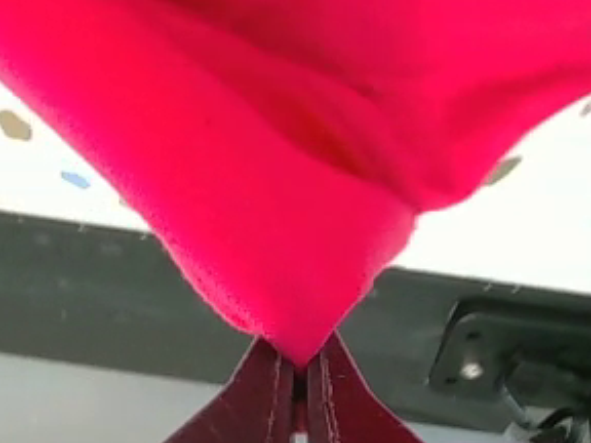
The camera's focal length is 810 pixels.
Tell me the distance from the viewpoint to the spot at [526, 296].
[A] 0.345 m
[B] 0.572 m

A

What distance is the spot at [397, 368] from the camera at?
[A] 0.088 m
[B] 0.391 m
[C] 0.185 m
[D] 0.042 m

B

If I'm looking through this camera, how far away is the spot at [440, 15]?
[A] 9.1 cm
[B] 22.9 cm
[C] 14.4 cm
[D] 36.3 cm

B

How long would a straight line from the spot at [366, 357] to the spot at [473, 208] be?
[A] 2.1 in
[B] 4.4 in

B

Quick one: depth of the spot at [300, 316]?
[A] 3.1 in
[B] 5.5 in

B

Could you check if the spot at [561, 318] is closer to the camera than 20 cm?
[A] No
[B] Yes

A

